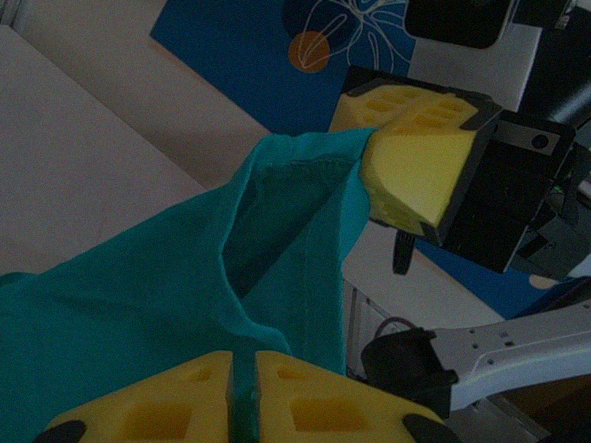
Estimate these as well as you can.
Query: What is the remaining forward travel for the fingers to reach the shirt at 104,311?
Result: 46 millimetres.
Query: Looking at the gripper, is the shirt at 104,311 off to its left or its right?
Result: Left.
